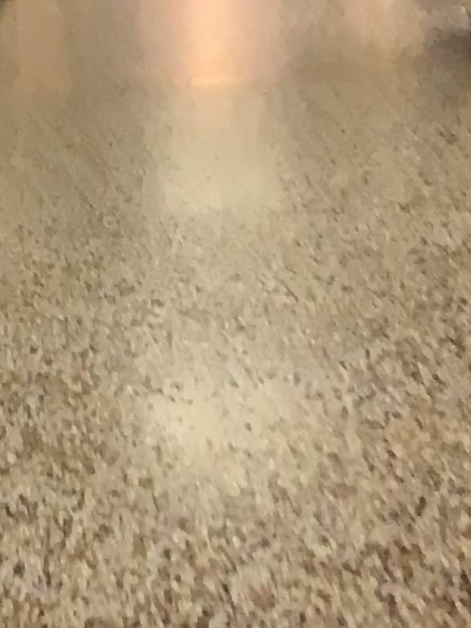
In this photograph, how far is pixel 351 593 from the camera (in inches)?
91.2

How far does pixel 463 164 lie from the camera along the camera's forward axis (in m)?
4.42

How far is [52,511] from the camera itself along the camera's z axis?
2.61m

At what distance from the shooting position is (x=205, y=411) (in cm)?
295

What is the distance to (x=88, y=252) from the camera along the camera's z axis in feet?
12.7

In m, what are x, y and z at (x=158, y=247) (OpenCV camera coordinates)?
(-0.24, -0.21, 3.87)

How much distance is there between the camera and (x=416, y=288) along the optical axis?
3.51 meters

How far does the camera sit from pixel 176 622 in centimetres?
227

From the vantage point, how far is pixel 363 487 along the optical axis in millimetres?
2628

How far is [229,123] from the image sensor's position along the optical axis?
4971 mm
